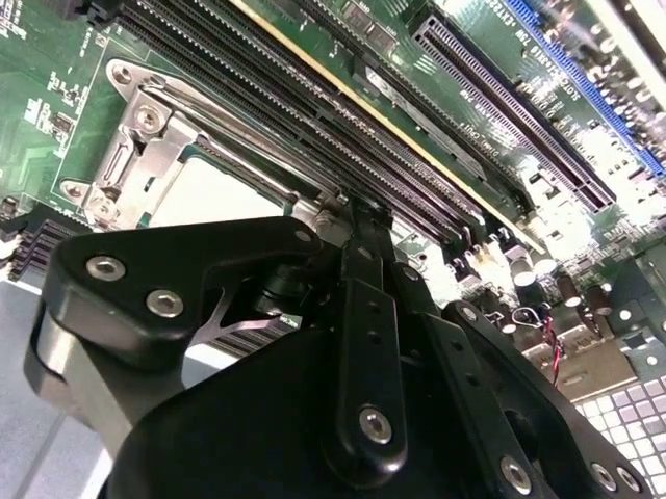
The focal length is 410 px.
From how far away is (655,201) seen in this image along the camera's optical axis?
5.77 inches

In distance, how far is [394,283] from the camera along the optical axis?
11.9 cm

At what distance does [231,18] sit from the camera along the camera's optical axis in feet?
0.358

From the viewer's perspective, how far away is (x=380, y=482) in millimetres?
60

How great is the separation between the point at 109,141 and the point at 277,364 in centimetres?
11.0

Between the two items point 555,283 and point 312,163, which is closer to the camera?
point 312,163

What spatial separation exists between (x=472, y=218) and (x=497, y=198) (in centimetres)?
1.6

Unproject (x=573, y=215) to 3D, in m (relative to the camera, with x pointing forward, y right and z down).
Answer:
(0.153, 0.091, -0.012)

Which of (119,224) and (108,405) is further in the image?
(119,224)

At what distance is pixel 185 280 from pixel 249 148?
0.071 metres

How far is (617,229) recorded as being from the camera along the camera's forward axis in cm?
15.6

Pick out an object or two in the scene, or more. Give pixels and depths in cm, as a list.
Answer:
- green motherboard [437,94]: 12.4 cm
- cpu [212,192]: 14.5 cm

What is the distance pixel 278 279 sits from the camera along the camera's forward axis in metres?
0.105

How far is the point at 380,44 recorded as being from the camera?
11.5 centimetres

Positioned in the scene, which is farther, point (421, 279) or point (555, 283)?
point (555, 283)

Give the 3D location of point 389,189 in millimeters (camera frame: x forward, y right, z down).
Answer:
(146, 20, -20)

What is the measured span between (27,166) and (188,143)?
0.069 m

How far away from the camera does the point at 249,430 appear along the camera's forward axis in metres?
0.062
